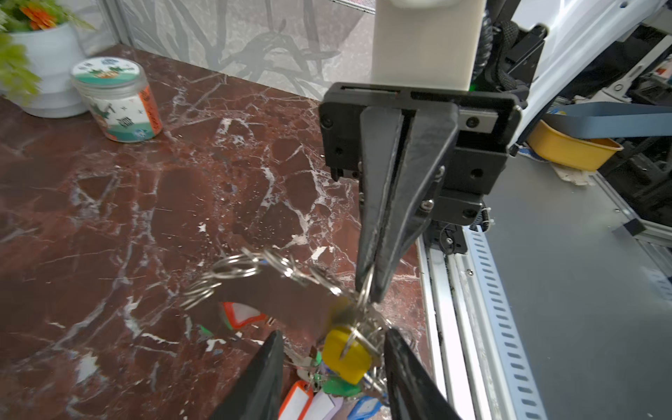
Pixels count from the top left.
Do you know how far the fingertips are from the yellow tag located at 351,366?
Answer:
0.5 in
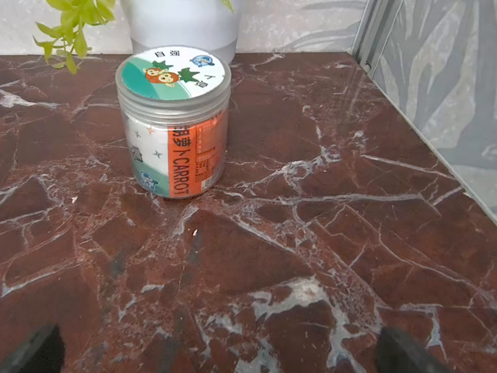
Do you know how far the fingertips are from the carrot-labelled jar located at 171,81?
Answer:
6.6 in
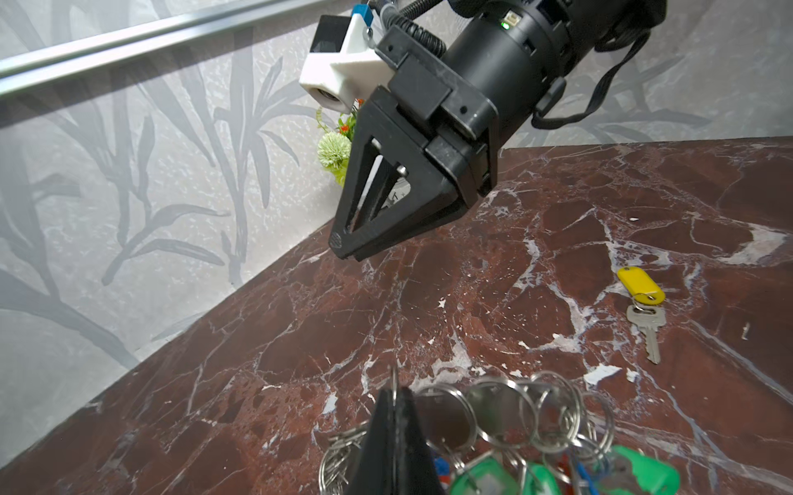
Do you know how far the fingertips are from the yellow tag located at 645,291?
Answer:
11.0 in
